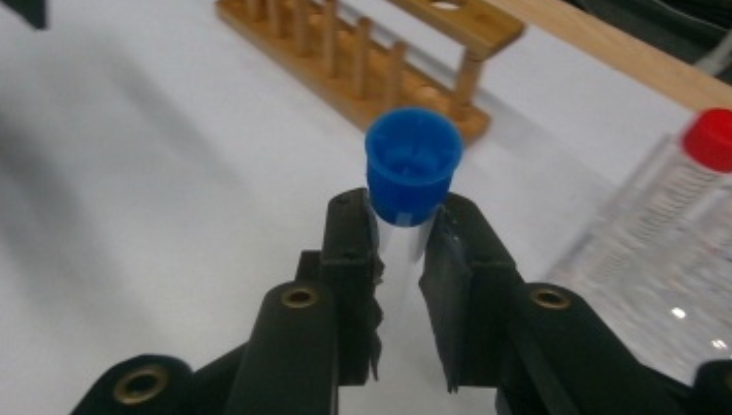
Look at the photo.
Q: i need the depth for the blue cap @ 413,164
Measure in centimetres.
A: Roughly 7.8 cm from the viewpoint.
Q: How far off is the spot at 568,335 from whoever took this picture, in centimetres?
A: The spot at 568,335 sits about 6.4 cm away.
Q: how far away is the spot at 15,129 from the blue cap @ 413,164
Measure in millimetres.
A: Estimated: 328 mm.
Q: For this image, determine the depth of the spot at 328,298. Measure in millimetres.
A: The depth is 70 mm.
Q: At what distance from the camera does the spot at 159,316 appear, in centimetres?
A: The camera is 22.4 cm from the spot at 159,316.
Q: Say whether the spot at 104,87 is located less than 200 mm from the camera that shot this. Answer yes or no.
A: No.
